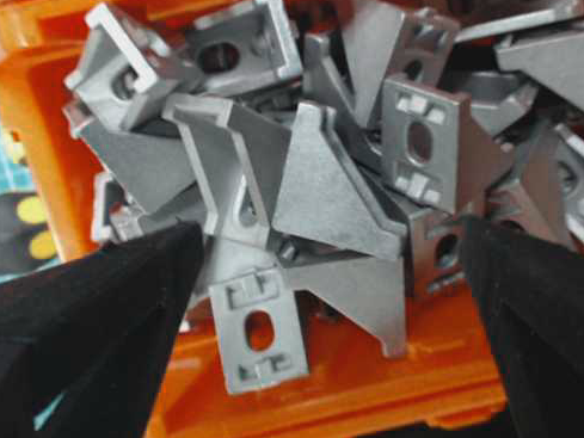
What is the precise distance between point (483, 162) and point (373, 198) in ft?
0.092

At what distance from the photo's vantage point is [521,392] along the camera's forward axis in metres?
0.122

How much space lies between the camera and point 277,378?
17.7 cm

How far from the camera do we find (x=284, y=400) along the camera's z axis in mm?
179

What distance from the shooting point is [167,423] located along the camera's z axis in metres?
0.182

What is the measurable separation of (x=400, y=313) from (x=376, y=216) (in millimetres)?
28

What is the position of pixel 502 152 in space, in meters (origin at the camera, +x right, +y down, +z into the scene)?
(0.049, -0.016, 0.179)

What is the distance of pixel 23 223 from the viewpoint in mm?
274

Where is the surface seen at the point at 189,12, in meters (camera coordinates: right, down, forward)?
(-0.022, -0.045, 0.168)

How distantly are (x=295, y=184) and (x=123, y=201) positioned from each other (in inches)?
2.59

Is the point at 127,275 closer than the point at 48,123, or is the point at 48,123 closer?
the point at 127,275

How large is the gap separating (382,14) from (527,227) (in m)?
0.063

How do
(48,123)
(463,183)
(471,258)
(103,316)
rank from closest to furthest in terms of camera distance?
(103,316) → (471,258) → (463,183) → (48,123)

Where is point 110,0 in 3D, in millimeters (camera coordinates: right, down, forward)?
(-37, -44, 158)

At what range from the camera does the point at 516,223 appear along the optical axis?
7.62 inches

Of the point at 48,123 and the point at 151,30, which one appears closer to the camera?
the point at 151,30

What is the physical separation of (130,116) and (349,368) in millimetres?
77

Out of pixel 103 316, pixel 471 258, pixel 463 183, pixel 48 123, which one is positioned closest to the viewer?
pixel 103 316

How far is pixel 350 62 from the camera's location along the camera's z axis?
0.178 m

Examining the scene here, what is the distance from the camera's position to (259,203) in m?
0.171

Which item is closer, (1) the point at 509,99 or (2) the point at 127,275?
(2) the point at 127,275

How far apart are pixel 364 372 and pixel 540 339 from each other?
0.062 m

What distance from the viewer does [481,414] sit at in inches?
7.02
